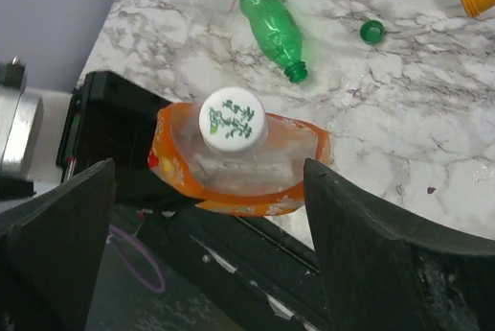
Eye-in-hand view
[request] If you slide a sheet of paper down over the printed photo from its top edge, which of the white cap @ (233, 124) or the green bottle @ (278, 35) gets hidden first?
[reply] The green bottle.
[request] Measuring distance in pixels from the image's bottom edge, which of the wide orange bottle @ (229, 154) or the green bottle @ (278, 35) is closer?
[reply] The wide orange bottle.
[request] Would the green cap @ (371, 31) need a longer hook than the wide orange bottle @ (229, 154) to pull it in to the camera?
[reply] Yes.
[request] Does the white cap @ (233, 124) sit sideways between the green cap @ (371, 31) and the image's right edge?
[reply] No.
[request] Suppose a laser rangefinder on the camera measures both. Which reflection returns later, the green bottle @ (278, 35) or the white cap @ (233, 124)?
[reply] The green bottle.
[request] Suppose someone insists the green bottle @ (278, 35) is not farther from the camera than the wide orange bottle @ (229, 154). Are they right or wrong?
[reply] Wrong.
